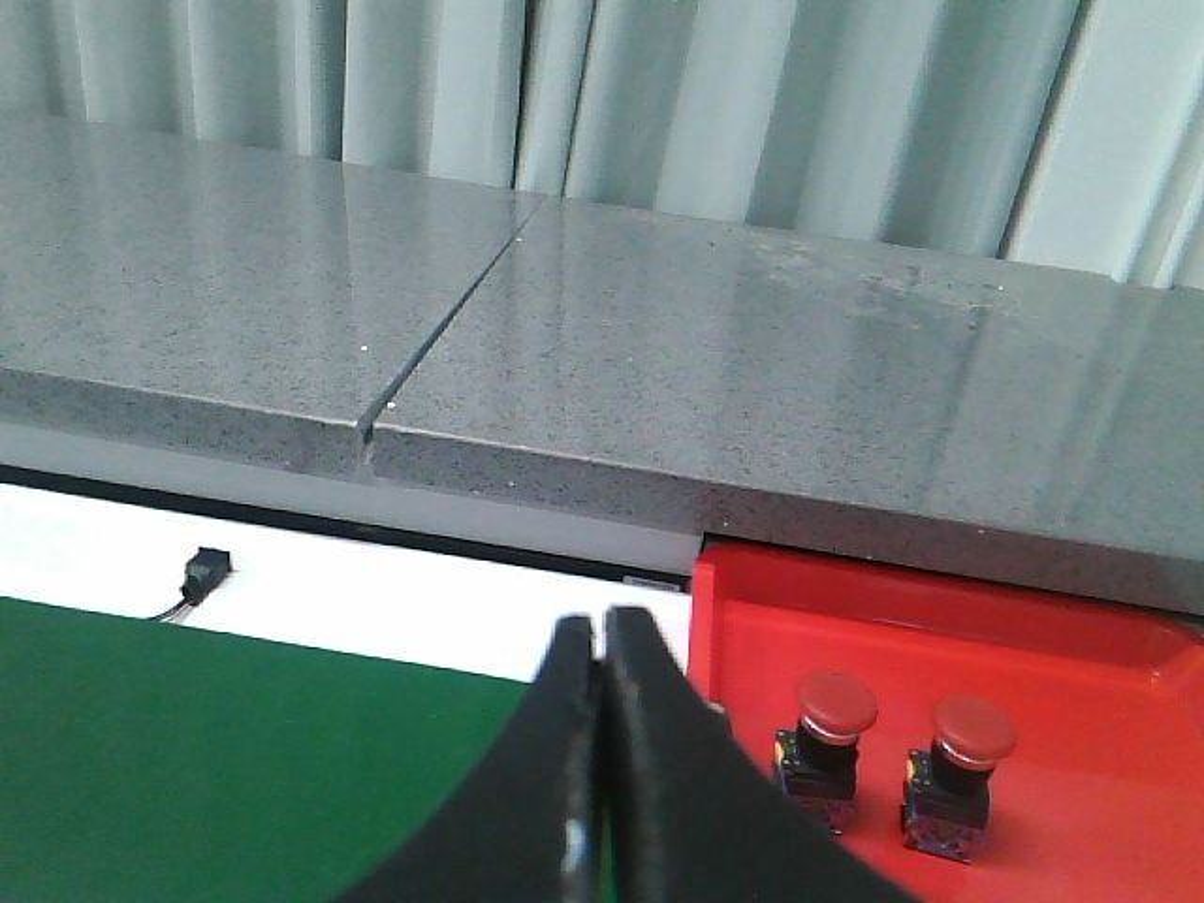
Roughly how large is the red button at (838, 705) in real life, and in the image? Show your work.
Real size ≈ 3.5 cm
Endpoints: (802, 705), (875, 705)
Apparent size = 875 − 802 = 73 px
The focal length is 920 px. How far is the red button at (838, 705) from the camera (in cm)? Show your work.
Distance = focal length × real size / apparent size = 920 × 3.5 / 73 = 44.1 cm
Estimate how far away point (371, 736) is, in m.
0.397
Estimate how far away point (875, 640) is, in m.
0.601
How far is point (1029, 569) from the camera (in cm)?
57.4
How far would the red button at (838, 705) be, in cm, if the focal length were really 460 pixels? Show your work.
Distance = focal length × real size / apparent size = 460 × 3.5 / 73 = 22.1 cm
